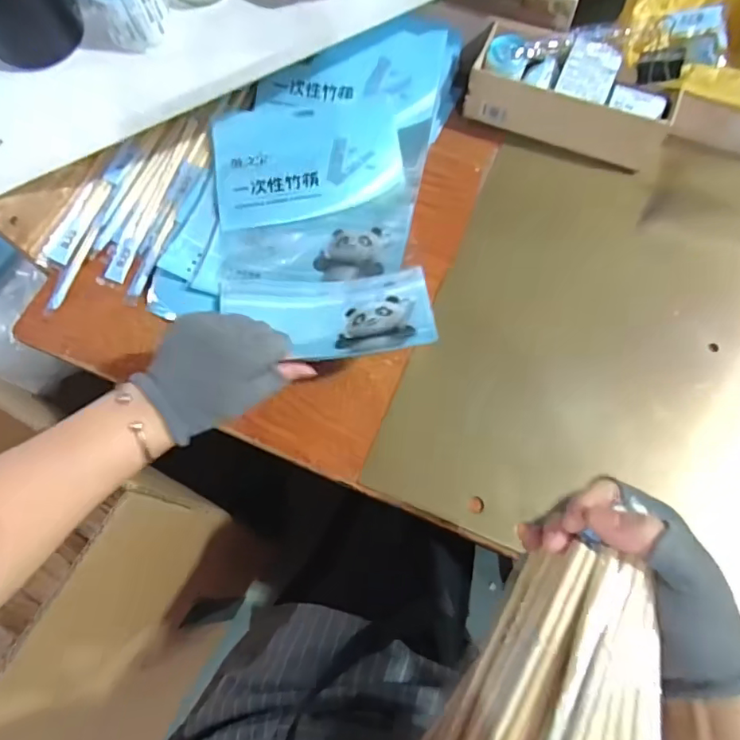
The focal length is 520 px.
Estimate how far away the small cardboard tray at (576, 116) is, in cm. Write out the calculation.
Endpoints: (473, 64), (658, 157)
Real span ≈ 22.1 cm
Span in pixels = √((658 − 473)² + (157 − 64)²) = 207 px
Depth = focal length × real span / span in pixels = 520 × 22.1 / 207 = 55.5 cm
